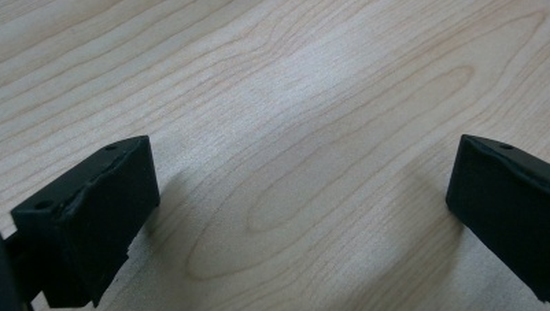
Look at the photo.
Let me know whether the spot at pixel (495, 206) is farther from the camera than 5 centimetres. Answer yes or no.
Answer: Yes.
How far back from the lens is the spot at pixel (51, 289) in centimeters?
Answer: 5.8 centimetres.
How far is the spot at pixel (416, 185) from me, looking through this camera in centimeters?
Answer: 9.8 centimetres.
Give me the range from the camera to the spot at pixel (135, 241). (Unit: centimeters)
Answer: 9.1 centimetres.
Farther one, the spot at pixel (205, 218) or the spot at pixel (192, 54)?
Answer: The spot at pixel (192, 54).
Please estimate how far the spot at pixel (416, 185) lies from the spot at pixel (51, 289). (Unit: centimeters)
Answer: 10.0 centimetres.
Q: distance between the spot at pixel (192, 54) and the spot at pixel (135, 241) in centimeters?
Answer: 7.2 centimetres.
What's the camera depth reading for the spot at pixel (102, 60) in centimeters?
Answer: 11.6 centimetres.
